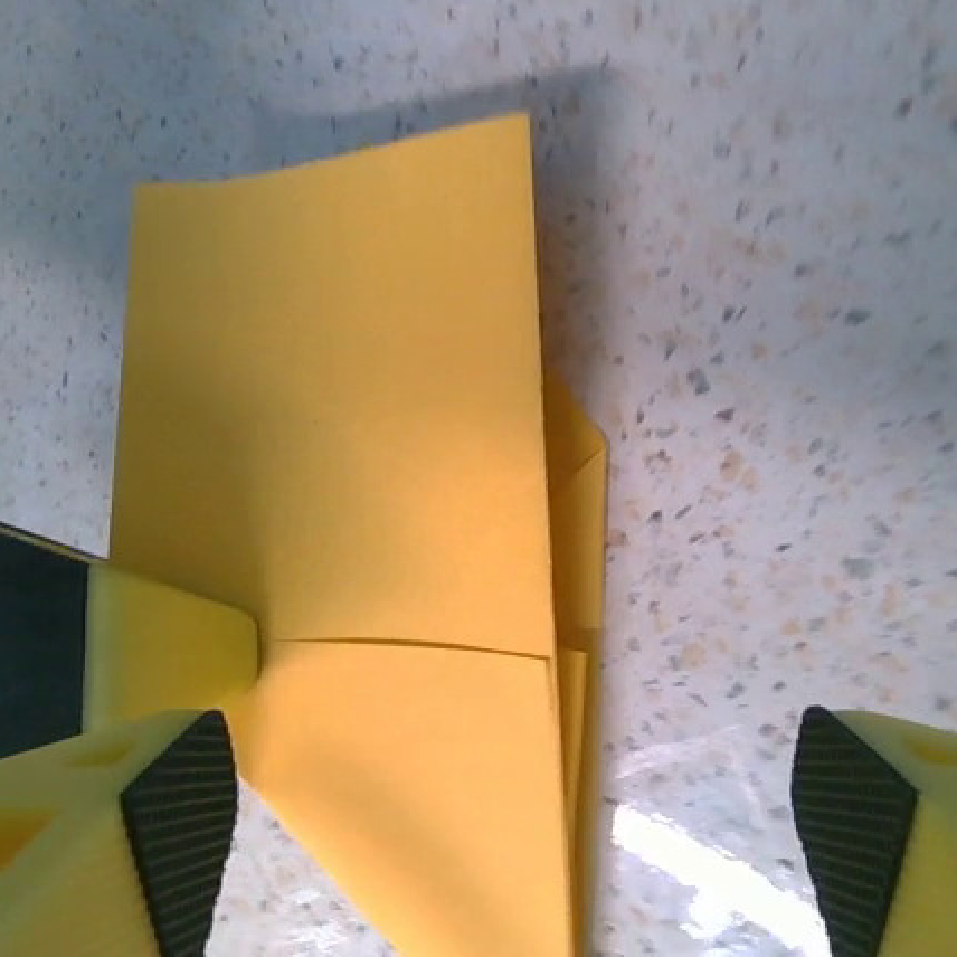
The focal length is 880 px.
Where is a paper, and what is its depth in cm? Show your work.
Location: (343, 470)
Edge pixels: (346, 892), (370, 150)
Size in pixels = √((370 - 346)² + (892 - 150)²) = 742 px
Real size ≈ 14.9 cm
Distance = focal length × real size / size in pixels = 880 × 14.9 / 742 = 17.7 cm
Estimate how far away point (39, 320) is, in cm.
29.9
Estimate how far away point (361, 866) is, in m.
0.17
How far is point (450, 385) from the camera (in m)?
0.17
